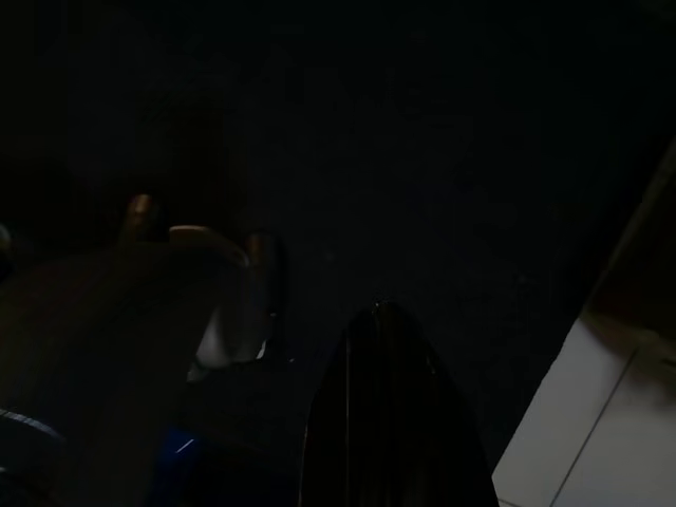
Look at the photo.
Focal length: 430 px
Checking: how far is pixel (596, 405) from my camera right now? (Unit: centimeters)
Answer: 67.1 cm from the camera.
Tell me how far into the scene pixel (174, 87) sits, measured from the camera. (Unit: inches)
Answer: Around 23.6 in.
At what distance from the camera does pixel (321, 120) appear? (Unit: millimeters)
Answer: 598 mm.
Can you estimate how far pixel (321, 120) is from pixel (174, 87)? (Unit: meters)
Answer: Best guess: 0.212 m.
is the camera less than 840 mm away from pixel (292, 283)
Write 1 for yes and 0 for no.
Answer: 1
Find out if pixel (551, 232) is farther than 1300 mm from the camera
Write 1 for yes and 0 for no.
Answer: 0
